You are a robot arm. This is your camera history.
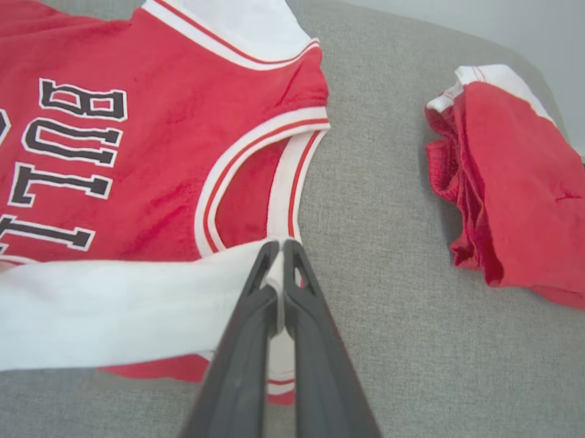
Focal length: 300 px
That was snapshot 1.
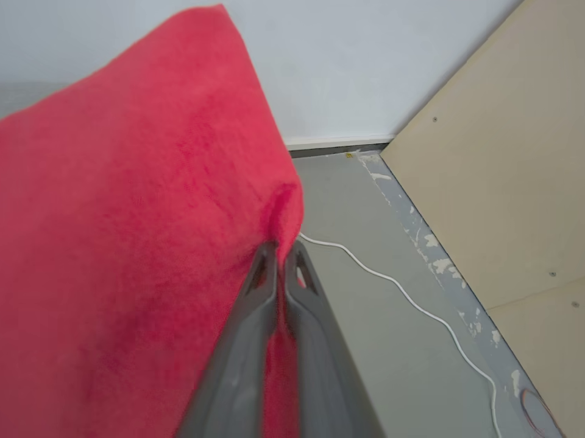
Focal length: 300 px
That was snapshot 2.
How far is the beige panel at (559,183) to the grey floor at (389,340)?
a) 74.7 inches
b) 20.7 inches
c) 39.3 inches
b)
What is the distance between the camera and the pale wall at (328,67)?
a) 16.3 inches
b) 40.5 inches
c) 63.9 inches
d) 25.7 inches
d)
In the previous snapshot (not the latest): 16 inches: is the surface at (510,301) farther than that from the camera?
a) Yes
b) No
b)
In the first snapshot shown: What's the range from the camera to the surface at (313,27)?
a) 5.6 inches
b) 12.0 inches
b)
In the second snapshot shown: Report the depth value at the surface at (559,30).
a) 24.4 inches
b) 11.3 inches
a)
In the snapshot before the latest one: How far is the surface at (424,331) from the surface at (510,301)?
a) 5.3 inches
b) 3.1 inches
b)
